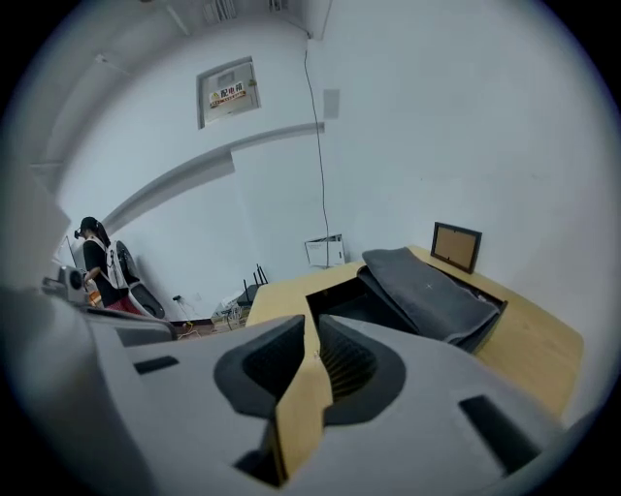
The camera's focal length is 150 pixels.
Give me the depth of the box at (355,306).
Approximately 31 centimetres.
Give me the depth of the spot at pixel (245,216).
Approximately 106 centimetres.
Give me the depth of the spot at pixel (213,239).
Approximately 108 centimetres.
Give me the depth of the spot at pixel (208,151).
Approximately 77 centimetres.
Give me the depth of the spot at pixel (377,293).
Approximately 23 centimetres.
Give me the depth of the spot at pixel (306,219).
Approximately 103 centimetres.
